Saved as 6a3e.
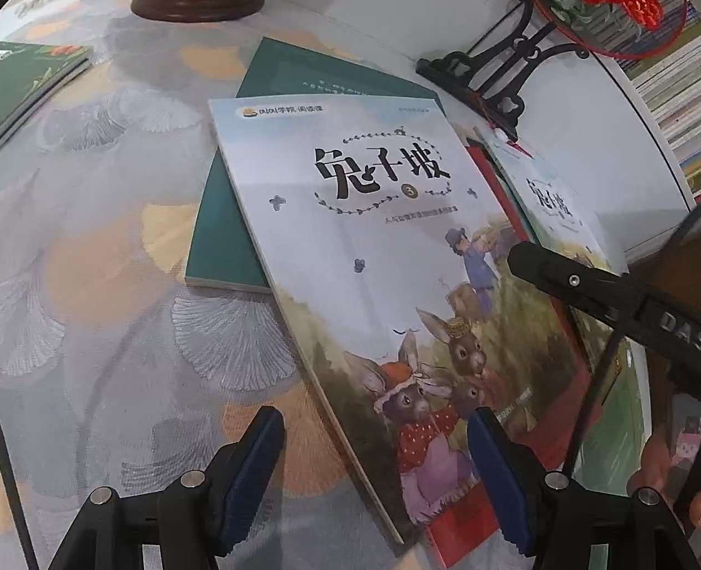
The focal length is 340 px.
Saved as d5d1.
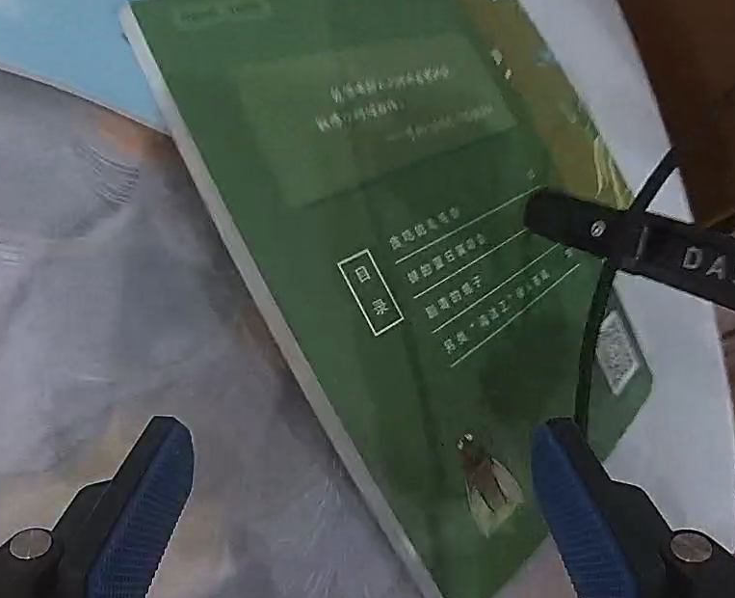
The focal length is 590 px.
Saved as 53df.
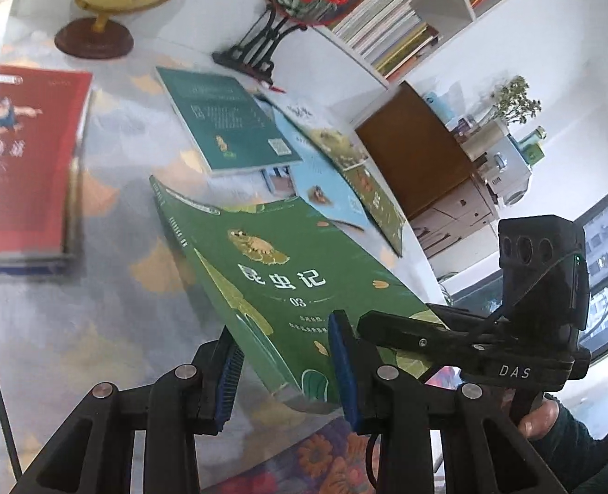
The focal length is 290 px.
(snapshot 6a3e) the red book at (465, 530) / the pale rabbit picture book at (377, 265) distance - 4.9 inches
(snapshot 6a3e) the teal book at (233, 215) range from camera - 5.6 inches
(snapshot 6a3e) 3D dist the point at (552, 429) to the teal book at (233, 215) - 7.7 inches
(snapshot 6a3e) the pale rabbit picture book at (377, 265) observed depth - 5.8 inches
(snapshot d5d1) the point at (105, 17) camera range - 7.6 inches
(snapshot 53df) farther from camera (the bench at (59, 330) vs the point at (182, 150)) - the point at (182, 150)
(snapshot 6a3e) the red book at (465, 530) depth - 4.4 inches
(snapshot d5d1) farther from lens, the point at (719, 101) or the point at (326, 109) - the point at (719, 101)
